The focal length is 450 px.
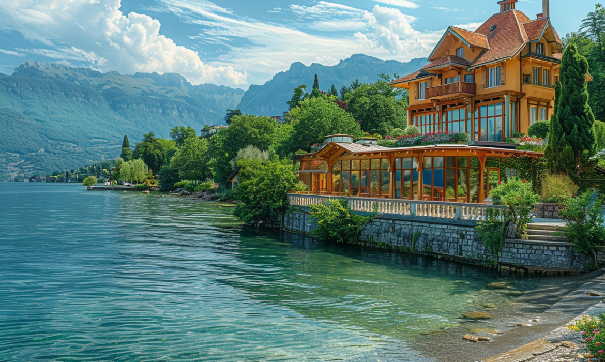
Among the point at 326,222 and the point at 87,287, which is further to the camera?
the point at 326,222

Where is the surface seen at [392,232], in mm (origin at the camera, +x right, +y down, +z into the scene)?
(4784, 2743, 23781)

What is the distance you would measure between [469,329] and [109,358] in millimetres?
8613

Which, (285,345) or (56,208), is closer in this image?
(285,345)

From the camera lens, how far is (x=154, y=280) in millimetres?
17234

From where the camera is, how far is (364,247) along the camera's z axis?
25219mm

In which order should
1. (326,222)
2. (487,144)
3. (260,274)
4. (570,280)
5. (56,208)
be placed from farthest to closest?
1. (56,208)
2. (487,144)
3. (326,222)
4. (260,274)
5. (570,280)

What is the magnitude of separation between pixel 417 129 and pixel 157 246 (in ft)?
77.9

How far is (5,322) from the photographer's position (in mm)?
12141

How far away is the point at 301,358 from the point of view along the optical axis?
9680 mm

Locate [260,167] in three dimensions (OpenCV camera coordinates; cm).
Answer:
(-356, -116, 3769)

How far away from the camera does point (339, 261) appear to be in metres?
21.5

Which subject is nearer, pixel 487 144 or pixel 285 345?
pixel 285 345

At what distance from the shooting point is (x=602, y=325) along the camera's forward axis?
329 inches

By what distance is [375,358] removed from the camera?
9625 mm

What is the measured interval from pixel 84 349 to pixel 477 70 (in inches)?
1470

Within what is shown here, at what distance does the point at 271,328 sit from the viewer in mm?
11664

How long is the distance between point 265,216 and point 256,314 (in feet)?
77.9

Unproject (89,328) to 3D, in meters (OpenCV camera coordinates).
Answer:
(-5.60, 3.86, 11.71)

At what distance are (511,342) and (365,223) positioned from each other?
15.4 m

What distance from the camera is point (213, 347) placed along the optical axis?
1029cm

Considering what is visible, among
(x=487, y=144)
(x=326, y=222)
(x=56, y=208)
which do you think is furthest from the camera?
(x=56, y=208)

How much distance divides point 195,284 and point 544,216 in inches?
649
